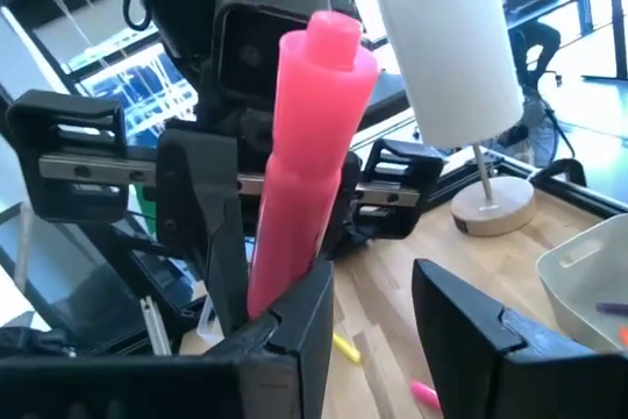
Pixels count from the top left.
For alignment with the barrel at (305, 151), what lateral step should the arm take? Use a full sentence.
The left/right displacement of the barrel at (305, 151) relative to the tool tip is 17 mm left.
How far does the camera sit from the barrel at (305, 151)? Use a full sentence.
The distance from the camera to the barrel at (305, 151) is 73 mm.
